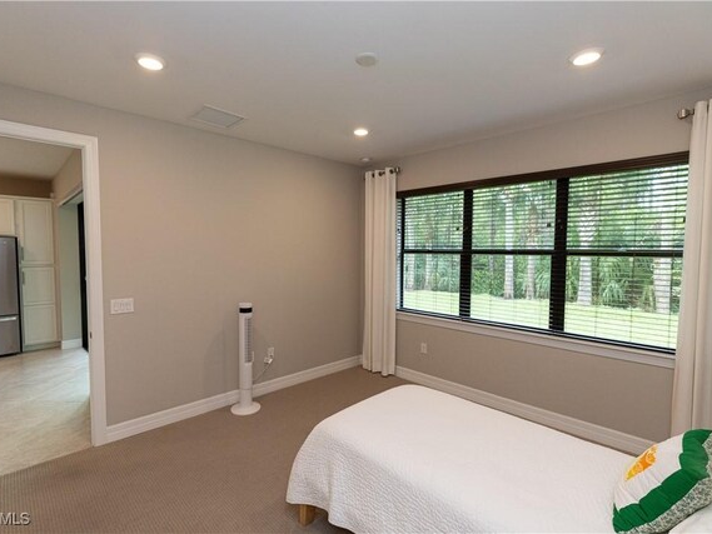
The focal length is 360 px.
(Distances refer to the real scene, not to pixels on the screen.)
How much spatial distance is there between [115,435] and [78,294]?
12.6 ft

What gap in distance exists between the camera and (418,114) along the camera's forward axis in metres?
2.94

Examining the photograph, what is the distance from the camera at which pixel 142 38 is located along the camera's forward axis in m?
1.81

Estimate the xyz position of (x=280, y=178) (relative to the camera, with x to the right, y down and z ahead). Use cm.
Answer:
(-81, -96, 387)

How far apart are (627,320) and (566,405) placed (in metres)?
0.86

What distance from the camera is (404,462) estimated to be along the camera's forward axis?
5.40ft

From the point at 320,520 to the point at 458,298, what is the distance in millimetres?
2570

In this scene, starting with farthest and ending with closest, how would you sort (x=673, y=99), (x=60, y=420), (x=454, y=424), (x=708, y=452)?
(x=60, y=420) > (x=673, y=99) > (x=454, y=424) > (x=708, y=452)

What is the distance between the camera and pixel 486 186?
364 cm

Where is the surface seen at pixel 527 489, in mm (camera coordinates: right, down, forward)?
(685, 894, 1479)

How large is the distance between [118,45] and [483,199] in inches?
125

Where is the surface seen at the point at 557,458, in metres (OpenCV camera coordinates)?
(0.93, 0.89, 1.71)

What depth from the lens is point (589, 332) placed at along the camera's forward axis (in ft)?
10.2

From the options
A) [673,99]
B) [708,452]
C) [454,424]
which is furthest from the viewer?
[673,99]

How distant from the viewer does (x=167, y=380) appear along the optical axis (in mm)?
3136

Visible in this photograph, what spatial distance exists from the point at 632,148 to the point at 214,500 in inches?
149

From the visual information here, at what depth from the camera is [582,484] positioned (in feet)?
5.00

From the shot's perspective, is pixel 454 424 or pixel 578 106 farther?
pixel 578 106

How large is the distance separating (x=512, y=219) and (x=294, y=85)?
2333 mm

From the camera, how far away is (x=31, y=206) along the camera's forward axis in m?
5.19

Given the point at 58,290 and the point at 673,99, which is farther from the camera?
the point at 58,290

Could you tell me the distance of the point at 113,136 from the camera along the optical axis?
275cm

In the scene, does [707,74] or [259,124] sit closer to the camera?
[707,74]
